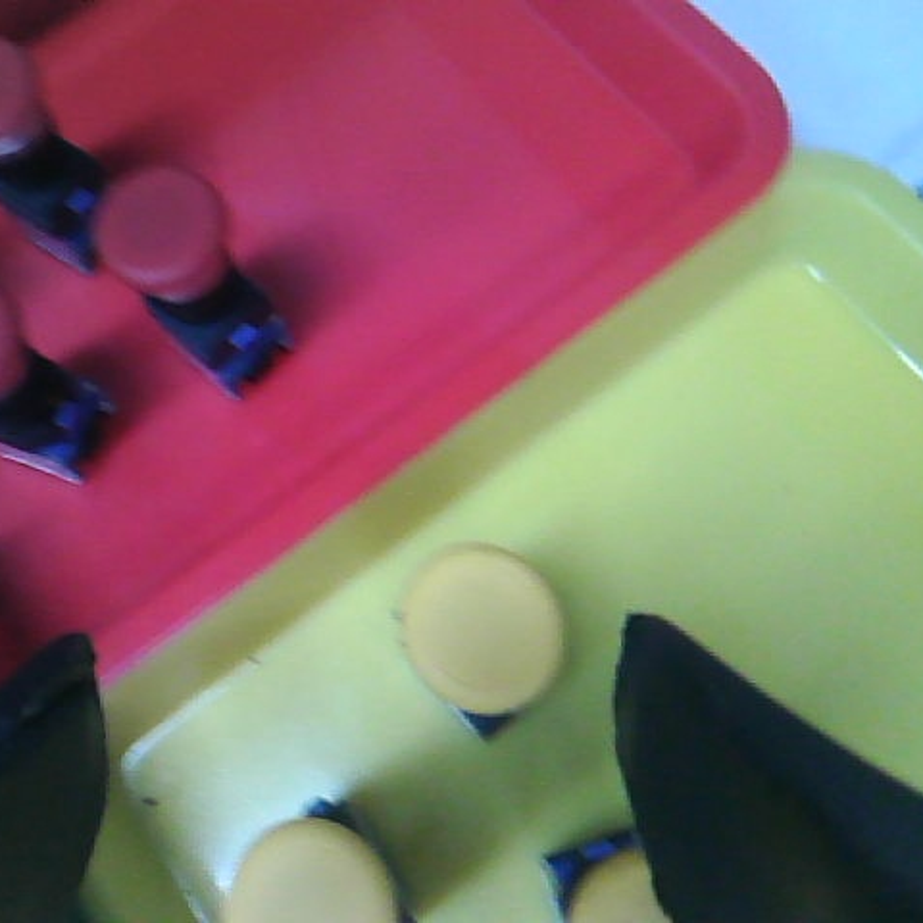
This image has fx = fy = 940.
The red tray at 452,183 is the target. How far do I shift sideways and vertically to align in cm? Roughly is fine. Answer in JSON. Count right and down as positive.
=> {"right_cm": 3, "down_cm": -4}
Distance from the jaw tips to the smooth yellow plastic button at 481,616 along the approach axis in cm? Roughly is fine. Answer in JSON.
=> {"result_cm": 10}
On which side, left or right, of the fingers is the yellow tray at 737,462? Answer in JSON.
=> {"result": "right"}
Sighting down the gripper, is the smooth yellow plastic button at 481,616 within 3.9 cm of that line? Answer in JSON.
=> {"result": false}
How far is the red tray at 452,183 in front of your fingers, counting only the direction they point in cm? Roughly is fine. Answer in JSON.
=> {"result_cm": 26}
